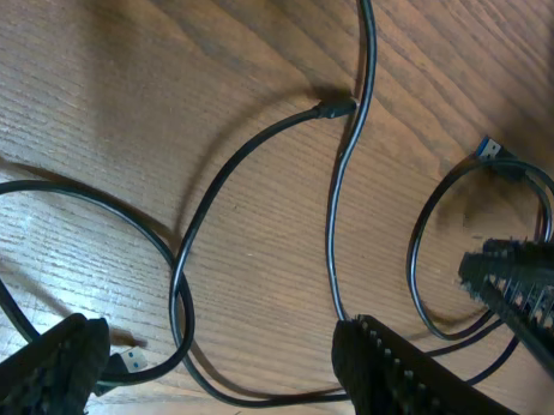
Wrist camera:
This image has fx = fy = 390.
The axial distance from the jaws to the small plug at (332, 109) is 5.0 inches.
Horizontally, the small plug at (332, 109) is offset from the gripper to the right.
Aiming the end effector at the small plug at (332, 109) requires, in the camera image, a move up.
